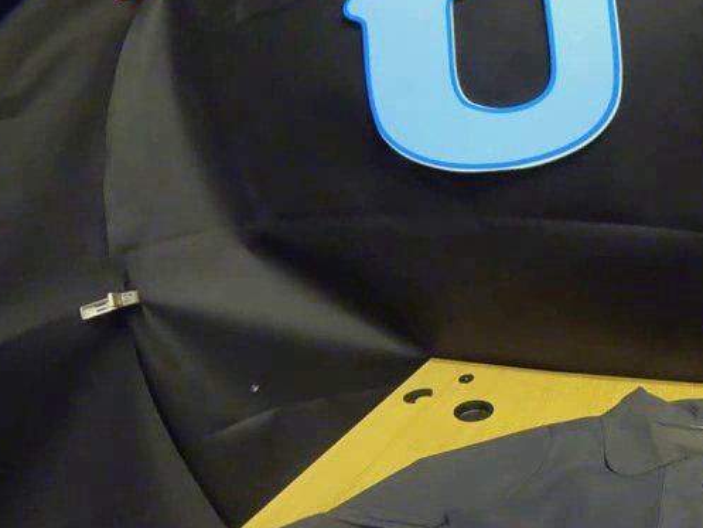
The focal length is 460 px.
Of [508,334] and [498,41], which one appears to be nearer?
[498,41]

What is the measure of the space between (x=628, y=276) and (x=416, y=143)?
0.305 metres

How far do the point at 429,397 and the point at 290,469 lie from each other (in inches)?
13.81

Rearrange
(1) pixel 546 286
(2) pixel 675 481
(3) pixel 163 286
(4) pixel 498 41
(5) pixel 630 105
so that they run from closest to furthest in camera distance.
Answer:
(2) pixel 675 481, (5) pixel 630 105, (4) pixel 498 41, (1) pixel 546 286, (3) pixel 163 286

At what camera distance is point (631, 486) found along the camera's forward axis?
301mm

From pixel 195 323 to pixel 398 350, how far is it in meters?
0.356

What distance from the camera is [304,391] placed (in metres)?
0.781

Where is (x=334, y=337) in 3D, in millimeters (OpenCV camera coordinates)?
(-30, 135, 752)

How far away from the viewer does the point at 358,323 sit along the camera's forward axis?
739mm

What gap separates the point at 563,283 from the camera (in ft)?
1.621

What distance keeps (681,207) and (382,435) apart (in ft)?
1.541

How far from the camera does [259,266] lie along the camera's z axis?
2.541 ft

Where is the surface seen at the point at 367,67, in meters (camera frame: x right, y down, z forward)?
(-0.007, -0.278, 0.528)

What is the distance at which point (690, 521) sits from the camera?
8.92 inches

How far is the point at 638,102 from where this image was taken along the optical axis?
359mm

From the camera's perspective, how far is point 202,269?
0.759m

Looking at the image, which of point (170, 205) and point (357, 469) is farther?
point (170, 205)

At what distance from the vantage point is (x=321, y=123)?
60.7 cm

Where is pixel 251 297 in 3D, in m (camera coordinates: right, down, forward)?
(-0.174, 0.057, 0.768)

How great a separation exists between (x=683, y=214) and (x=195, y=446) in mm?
825

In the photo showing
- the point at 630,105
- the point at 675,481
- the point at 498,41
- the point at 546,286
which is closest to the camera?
the point at 675,481

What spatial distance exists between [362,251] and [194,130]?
41.1 centimetres
